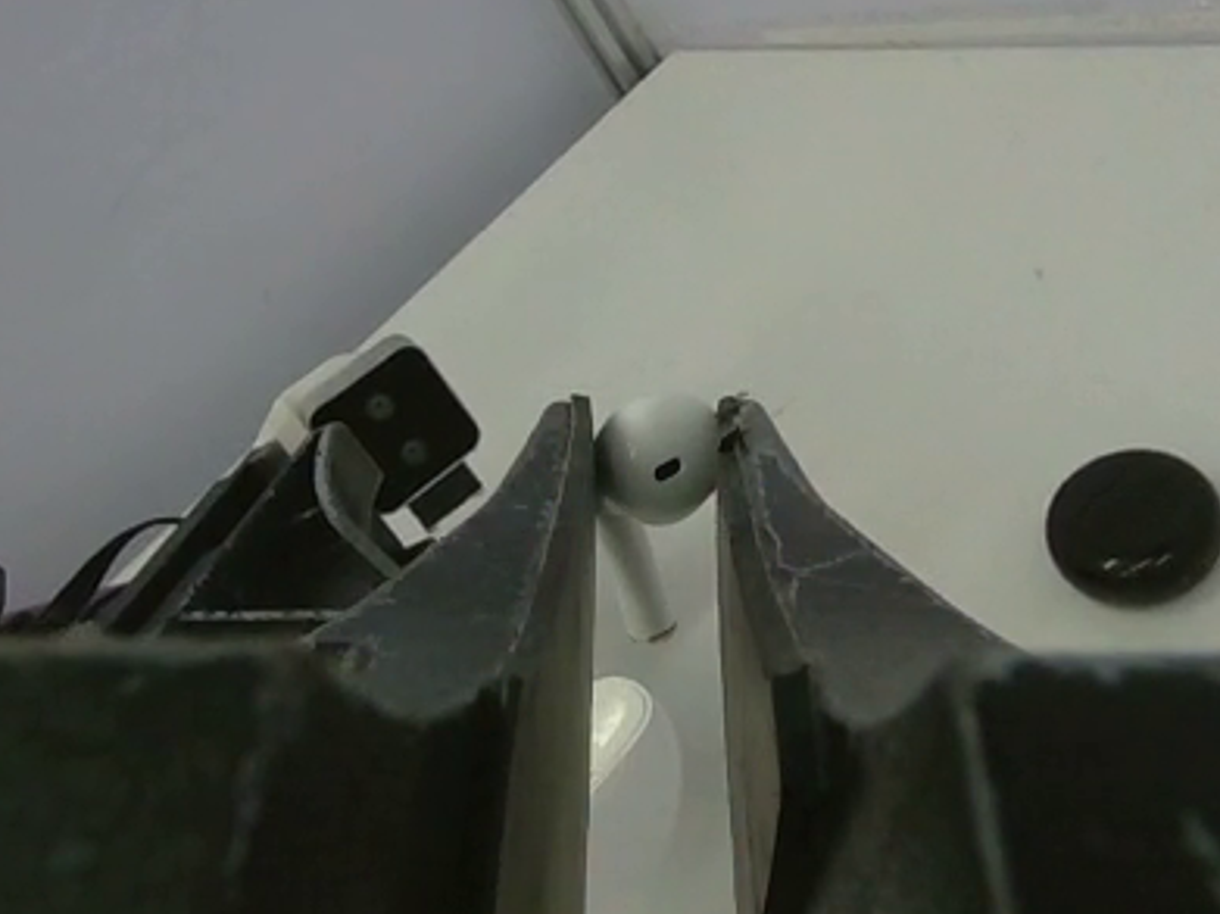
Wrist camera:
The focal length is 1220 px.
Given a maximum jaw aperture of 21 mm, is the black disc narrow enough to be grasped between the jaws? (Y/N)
N

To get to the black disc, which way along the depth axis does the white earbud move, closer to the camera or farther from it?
farther

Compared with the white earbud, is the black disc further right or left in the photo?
right

